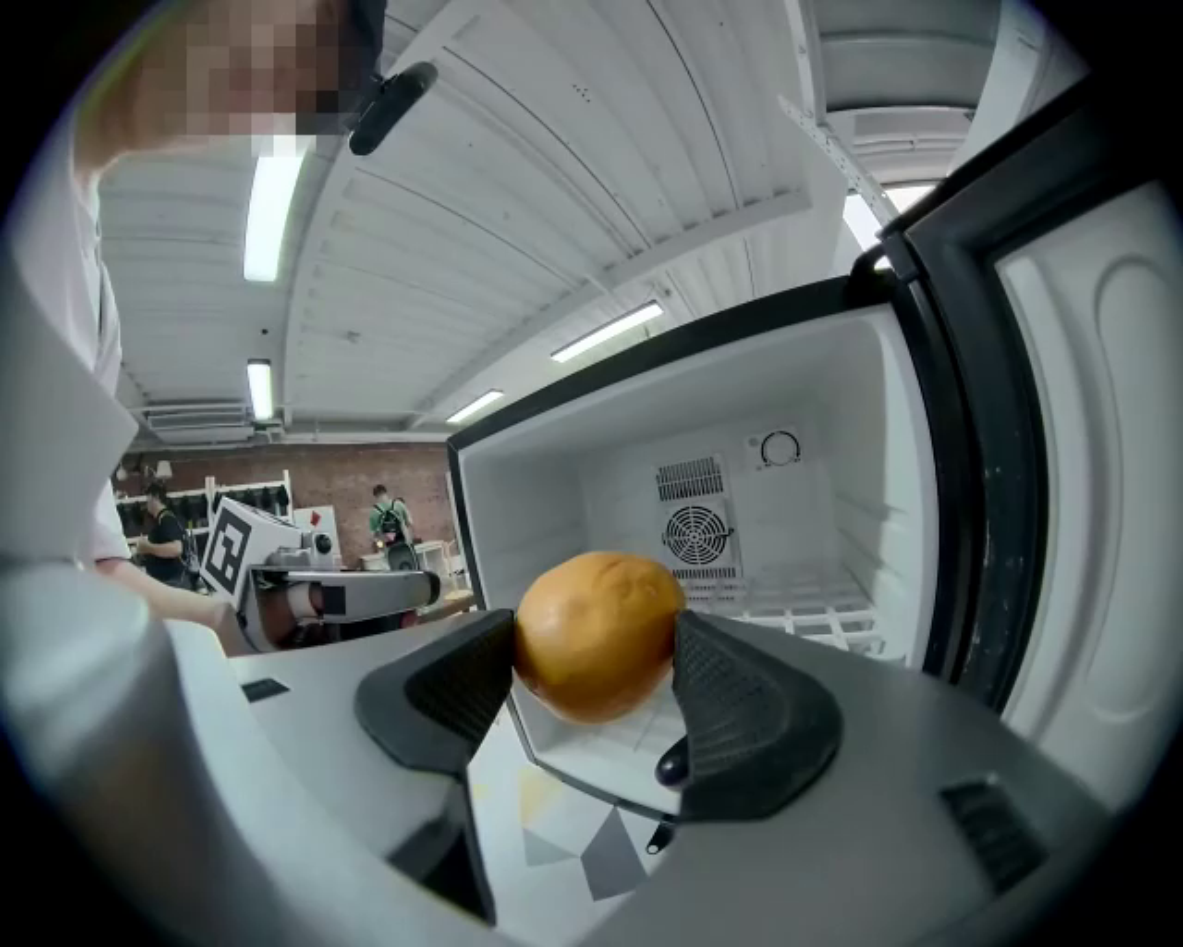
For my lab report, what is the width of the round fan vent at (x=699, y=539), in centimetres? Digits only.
8.3
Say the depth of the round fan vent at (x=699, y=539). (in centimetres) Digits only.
35.0
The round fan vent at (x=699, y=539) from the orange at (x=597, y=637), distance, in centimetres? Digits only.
30.3
